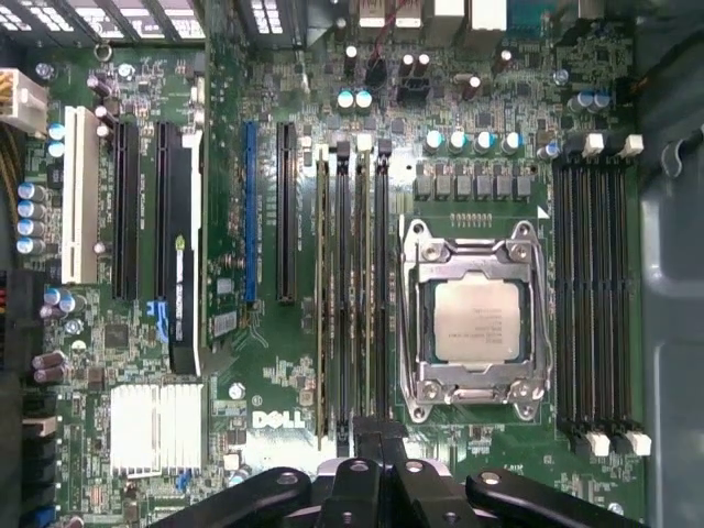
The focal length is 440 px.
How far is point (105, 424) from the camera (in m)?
0.22
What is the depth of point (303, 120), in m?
0.23
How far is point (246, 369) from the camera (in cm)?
22.3
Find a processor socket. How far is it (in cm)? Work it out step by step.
Position in the image: (473, 329)
Endpoints: (474, 239), (474, 403)
Apparent size = 403 − 239 = 164 px
True size ≈ 8.3 cm
Distance = focal length × true size / apparent size = 440 × 8.3 / 164 = 22.3 cm
